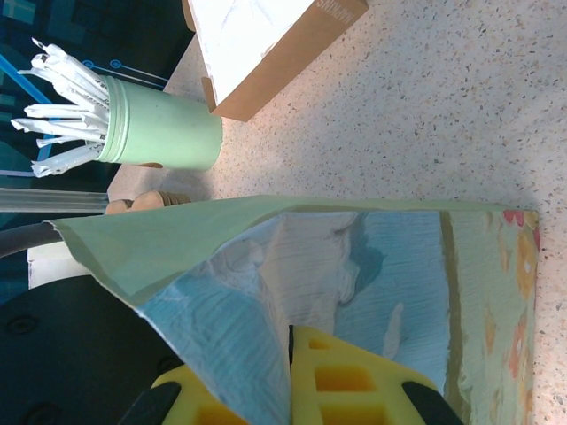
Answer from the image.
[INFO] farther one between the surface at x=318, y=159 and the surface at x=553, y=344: the surface at x=318, y=159
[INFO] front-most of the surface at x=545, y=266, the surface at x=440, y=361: the surface at x=440, y=361
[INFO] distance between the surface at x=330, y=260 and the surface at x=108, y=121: 0.38 m
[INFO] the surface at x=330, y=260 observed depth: 0.11 m
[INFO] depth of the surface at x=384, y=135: 0.32 m
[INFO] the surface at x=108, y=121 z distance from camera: 0.40 m
